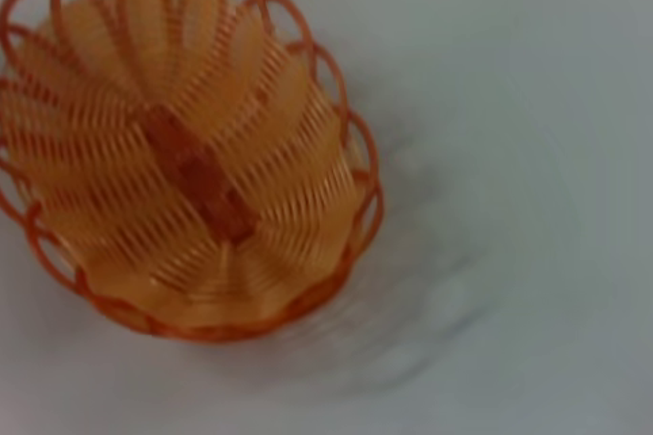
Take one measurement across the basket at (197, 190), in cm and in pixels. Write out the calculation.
Real size ≈ 13.7 cm
Opposite edges: (15, 221), (335, 61)
Apparent size = sqrt((335 - 15)^2 + (221 - 61)^2) = 358 px
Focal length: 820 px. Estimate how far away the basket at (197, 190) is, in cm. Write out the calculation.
Distance from the camera = focal length * real size / apparent size = 820 * 13.7 / 358 = 31.4 cm
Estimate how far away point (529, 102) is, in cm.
34.4
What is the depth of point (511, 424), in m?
0.281
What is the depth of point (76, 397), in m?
0.287
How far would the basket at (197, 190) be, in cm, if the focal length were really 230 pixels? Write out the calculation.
Distance from the camera = focal length * real size / apparent size = 230 * 13.7 / 358 = 8.8 cm
